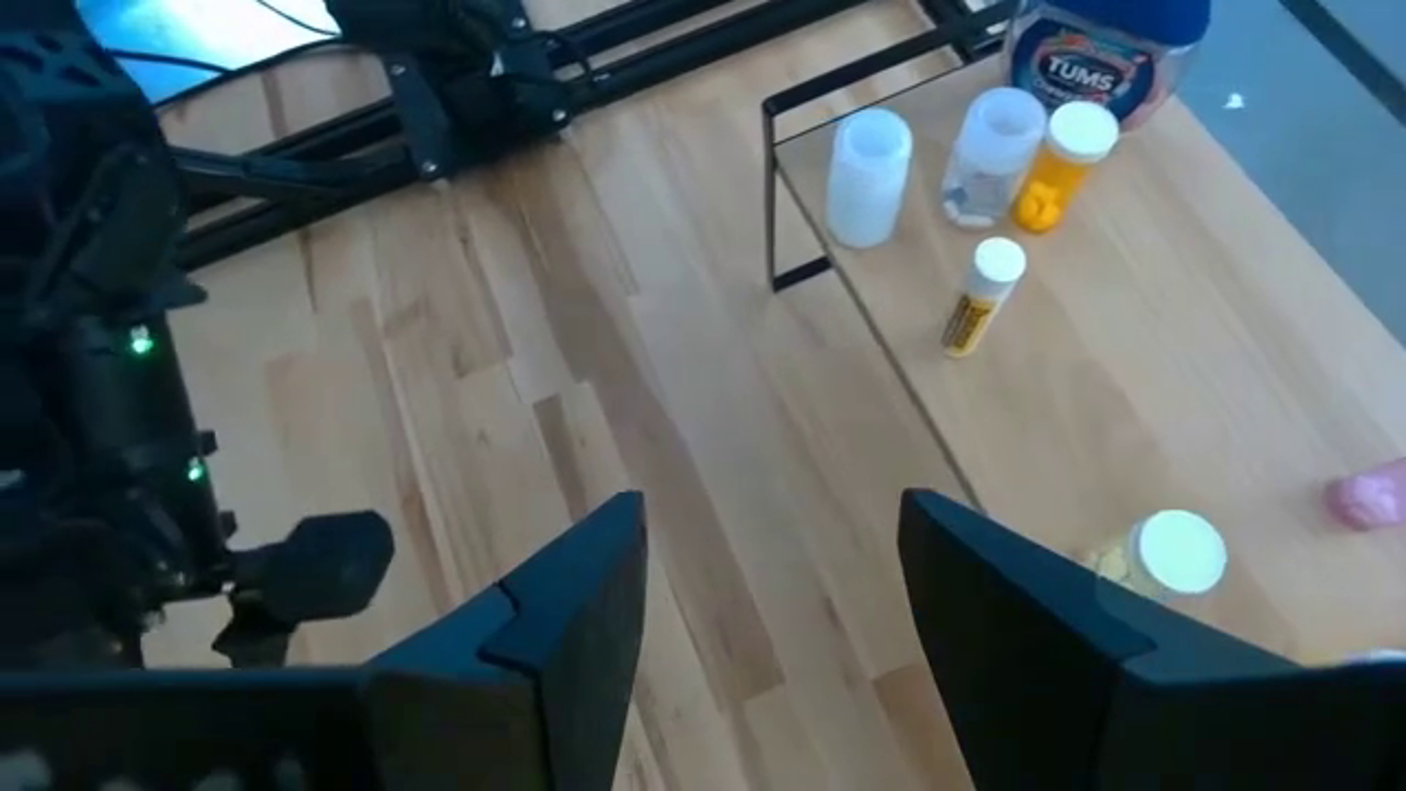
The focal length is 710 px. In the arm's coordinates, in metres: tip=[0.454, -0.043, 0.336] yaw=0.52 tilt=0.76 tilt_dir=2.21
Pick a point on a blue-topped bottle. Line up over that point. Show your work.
Blue-topped bottle: at (1099, 45)
Going straight down, the gripper lands at: (801, 649)
Error right in the image ≈ 0.137 m
Error up in the image ≈ 0.228 m
Image right, in the arm's axes = (cos(yaw), sin(yaw)) = (cos(0.52), sin(0.52)) = (0.868, 0.497)
Image up, in the arm's axes = (-sin(yaw), cos(yaw)) = (-0.497, 0.868)
Move = error right × image right + error up × image up = 0.137 × (0.868, 0.497) + 0.228 × (-0.497, 0.868) = (0.006, 0.266) m
Target = tip + move = (0.454, -0.043) + (0.006, 0.266) = (0.460, 0.223) m
Distance to move = √(0.006² + 0.266²) = 0.266 m
Lined up to begin with (within 0.02 m)? 0.266 ≥ 0.02, so no
